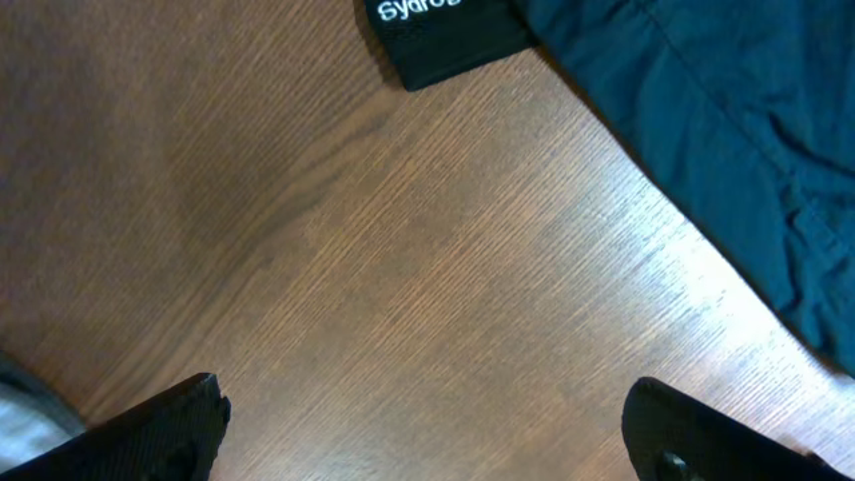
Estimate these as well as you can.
Which way should you move, and how far in each direction, so you point directly at the dark navy garment located at <695, 148>? A rough figure will do. Answer: Right by 14cm, up by 2cm
Project the fingertip-to-dark navy garment located at <695, 148> vector onto the approach axis: how long is it? A rough figure will do. Answer: 15cm
